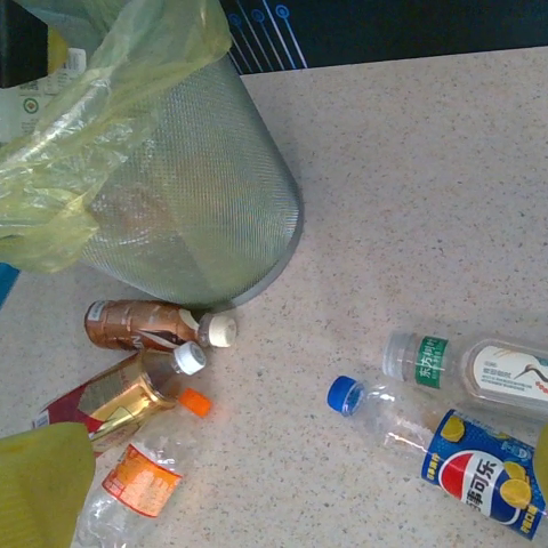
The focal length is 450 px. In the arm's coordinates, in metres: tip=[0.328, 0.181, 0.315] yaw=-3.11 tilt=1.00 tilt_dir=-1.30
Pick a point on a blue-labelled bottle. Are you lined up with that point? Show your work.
Blue-labelled bottle: pixel (477, 462)
Where the gripper would land if lowered straight down: (451, 499)
Error right in the picture ≈ 0.025 m
Error up in the picture ≈ 0.019 m
Picture right, in the arm's axes = (cos(yaw), sin(yaw)) = (cos(-3.11), sin(-3.11)) = (-1.000, -0.032)
Picture up, in the arm's axes = (-sin(yaw), cos(yaw)) = (0.032, -1.000)
Move = error right · picture right + error up · picture up = 0.025 · (-1.000, -0.032) + 0.019 · (0.032, -1.000) = (-0.024, -0.020) m
New position = tip + move = (0.328, 0.181) + (-0.024, -0.020) = (0.304, 0.161) m
Length of the move = √((-0.024)² + (-0.020)²) = 0.031 m
Lined up (within 0.02 m)? 0.031 ≥ 0.02, so no
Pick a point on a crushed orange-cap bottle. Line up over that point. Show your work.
Crushed orange-cap bottle: pixel (193, 400)
Where the gripper would land if lowered straight down: (451, 499)
Error right in the picture ≈ -0.224 m
Error up in the picture ≈ 0.091 m
Picture right, in the arm's axes = (cos(yaw), sin(yaw)) = (cos(-3.11), sin(-3.11)) = (-1.000, -0.032)
Picture up, in the arm's axes = (-sin(yaw), cos(yaw)) = (0.032, -1.000)
Move = error right · picture right + error up · picture up = -0.224 · (-1.000, -0.032) + 0.091 · (0.032, -1.000) = (0.227, -0.084) m
New position = tip + move = (0.328, 0.181) + (0.227, -0.084) = (0.555, 0.097) m
Length of the move = √(0.227² + (-0.084)²) = 0.242 m
Lined up before moving (within 0.02 m)? 0.242 ≥ 0.02, so no
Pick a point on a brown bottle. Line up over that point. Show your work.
Brown bottle: pixel (117, 324)
Where the gripper would land if lowered straight down: (451, 499)
Error right in the picture ≈ -0.308 m
Error up in the picture ≈ 0.170 m
Picture right, in the arm's axes = (cos(yaw), sin(yaw)) = (cos(-3.11), sin(-3.11)) = (-1.000, -0.032)
Picture up, in the arm's axes = (-sin(yaw), cos(yaw)) = (0.032, -1.000)
Move = error right · picture right + error up · picture up = -0.308 · (-1.000, -0.032) + 0.170 · (0.032, -1.000) = (0.313, -0.160) m
New position = tip + move = (0.328, 0.181) + (0.313, -0.160) = (0.641, 0.021) m
Length of the move = √(0.313² + (-0.160)²) = 0.352 m
Lined up before moving (within 0.02 m)? 0.352 ≥ 0.02, so no
